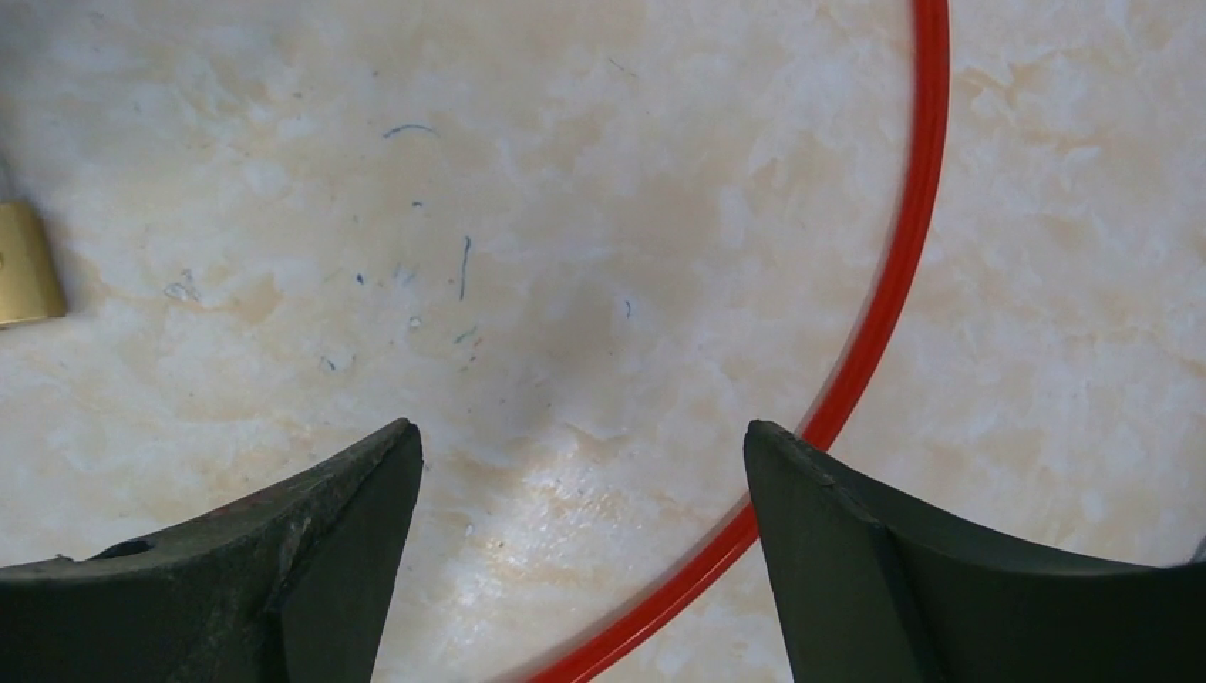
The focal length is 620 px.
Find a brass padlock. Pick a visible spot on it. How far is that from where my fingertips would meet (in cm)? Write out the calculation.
Where the fingertips would meet: at (587, 431), depth ≈ 14.9 cm
Brass padlock: at (31, 292), depth ≈ 20.3 cm
Ahead = object depth − fingertip depth = 20.3 − 14.9 = 5.4 cm
Right of the fingertips ≈ -18.7 cm
Down from the fingertips ≈ -3.8 cm
Distance = √(ahead² + right² + down²) = √(5.4² + (-18.7)² + (-3.8)²) = 19.8 cm
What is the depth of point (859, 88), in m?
0.260
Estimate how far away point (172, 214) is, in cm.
21.9
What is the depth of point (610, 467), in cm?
25.3
